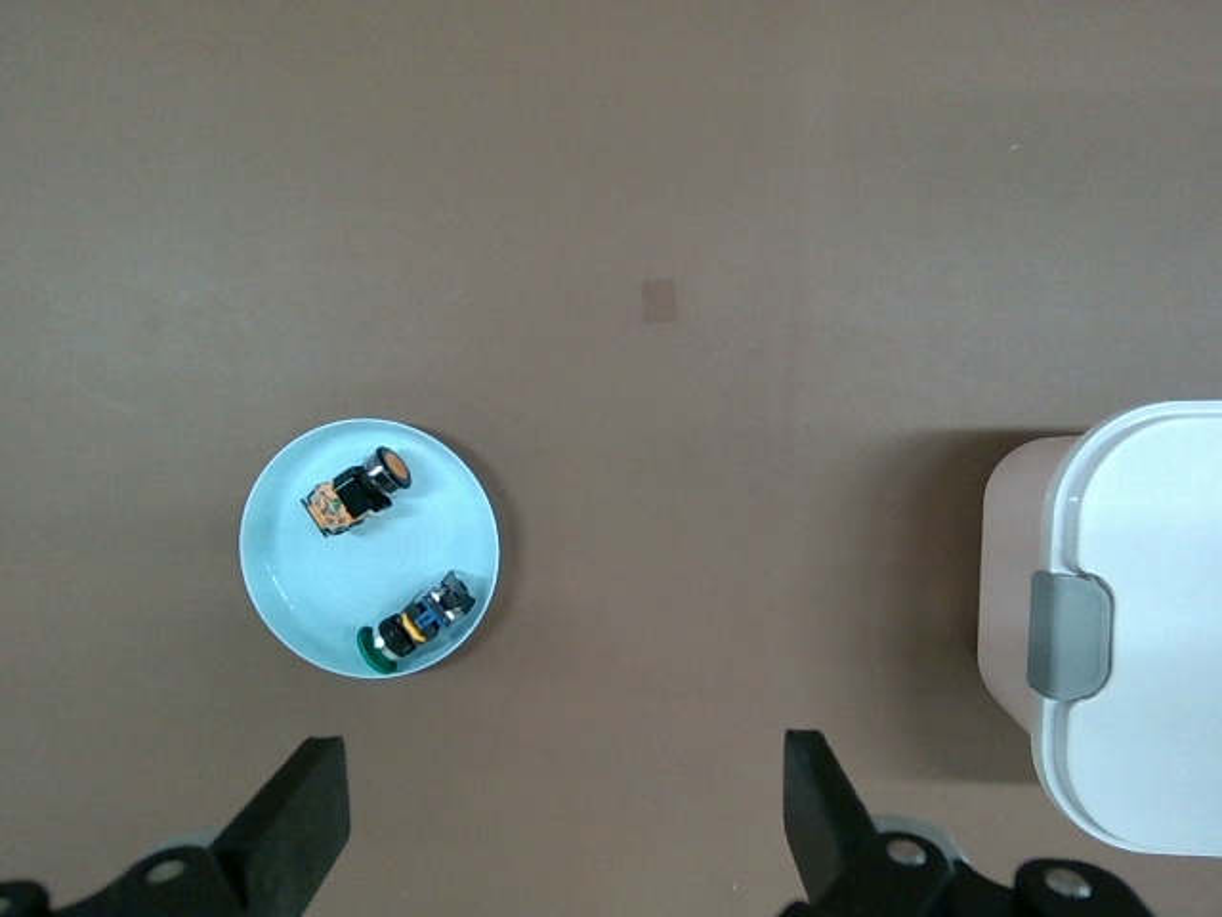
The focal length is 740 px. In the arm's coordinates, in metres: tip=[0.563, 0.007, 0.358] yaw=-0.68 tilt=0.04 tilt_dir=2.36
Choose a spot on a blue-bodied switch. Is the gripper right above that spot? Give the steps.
Blue-bodied switch: at (422, 623)
Where the gripper would land: (621, 510)
Offset right in the image ≈ -0.135 m
Offset up in the image ≈ -0.070 m
Image right, in the arm's axes = (cos(yaw), sin(yaw)) = (cos(-0.68), sin(-0.68)) = (0.778, -0.629)
Image up, in the arm's axes = (-sin(yaw), cos(yaw)) = (0.629, 0.778)
Move = offset right × image right + offset up × image up = -0.135 × (0.778, -0.629) + (-0.070) × (0.629, 0.778) = (-0.149, 0.030) m
Goal = tip + move = (0.563, 0.007) + (-0.149, 0.030) = (0.414, 0.037) m
Distance to move = √((-0.149)² + 0.030²) = 0.152 m
Lined up (within 0.02 m)? 0.152 ≥ 0.02, so no
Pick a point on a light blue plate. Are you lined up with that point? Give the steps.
Light blue plate: at (287, 574)
Where the gripper would land: (621, 510)
Offset right in the image ≈ -0.246 m
Offset up in the image ≈ -0.044 m
Image right, in the arm's axes = (cos(yaw), sin(yaw)) = (cos(-0.68), sin(-0.68)) = (0.778, -0.629)
Image up, in the arm's axes = (-sin(yaw), cos(yaw)) = (0.629, 0.778)
Move = offset right × image right + offset up × image up = -0.246 × (0.778, -0.629) + (-0.044) × (0.629, 0.778) = (-0.219, 0.121) m
Goal = tip + move = (0.563, 0.007) + (-0.219, 0.121) = (0.344, 0.128) m
Distance to move = √((-0.219)² + 0.121²) = 0.250 m
Lined up (within 0.02 m)? 0.250 ≥ 0.02, so no
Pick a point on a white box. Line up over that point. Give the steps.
White box: at (1146, 574)
Where the gripper would land: (621, 510)
Offset right in the image ≈ 0.268 m
Offset up in the image ≈ -0.015 m
Image right, in the arm's axes = (cos(yaw), sin(yaw)) = (cos(-0.68), sin(-0.68)) = (0.778, -0.629)
Image up, in the arm's axes = (-sin(yaw), cos(yaw)) = (0.629, 0.778)
Move = offset right × image right + offset up × image up = 0.268 × (0.778, -0.629) + (-0.015) × (0.629, 0.778) = (0.199, -0.180) m
Goal = tip + move = (0.563, 0.007) + (0.199, -0.180) = (0.762, -0.173) m
Distance to move = √(0.199² + (-0.180)²) = 0.268 m
Lined up before the move (within 0.02 m)? 0.268 ≥ 0.02, so no
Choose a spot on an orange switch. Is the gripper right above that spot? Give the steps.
Orange switch: at (359, 491)
Where the gripper would land: (621, 510)
Offset right in the image ≈ -0.177 m
Offset up in the image ≈ 0.020 m
Image right, in the arm's axes = (cos(yaw), sin(yaw)) = (cos(-0.68), sin(-0.68)) = (0.778, -0.629)
Image up, in the arm's axes = (-sin(yaw), cos(yaw)) = (0.629, 0.778)
Move = offset right × image right + offset up × image up = -0.177 × (0.778, -0.629) + 0.020 × (0.629, 0.778) = (-0.125, 0.127) m
Goal = tip + move = (0.563, 0.007) + (-0.125, 0.127) = (0.438, 0.134) m
Distance to move = √((-0.125)² + 0.127²) = 0.178 m
Lined up (within 0.02 m)? 0.178 ≥ 0.02, so no
